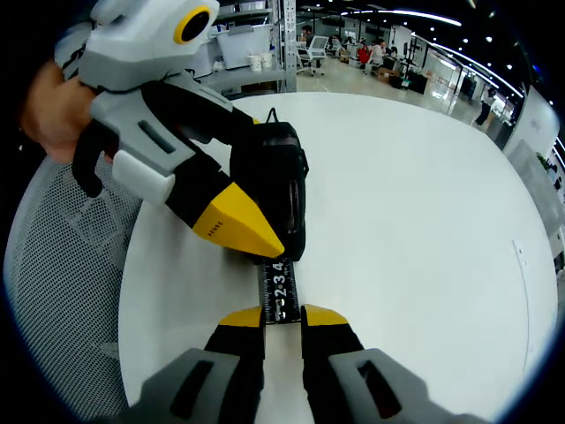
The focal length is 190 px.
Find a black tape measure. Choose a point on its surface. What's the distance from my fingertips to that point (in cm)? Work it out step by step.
Where the fingertips would meet: at (291, 304), depth ≈ 12.5 cm
Black tape measure: at (281, 306), depth ≈ 11.2 cm
Ahead = object depth - fingertip depth = 11.2 - 12.5 = -1.3 cm
Right of the fingertips ≈ -0.7 cm
Down from the fingertips ≈ -0.4 cm
Total distance = √(ahead² + right² + down²) = √((-1.3)² + (-0.7)² + (-0.4)²) = 1.5 cm
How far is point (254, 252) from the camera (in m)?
0.099
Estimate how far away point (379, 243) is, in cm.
15.4
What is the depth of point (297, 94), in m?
0.355
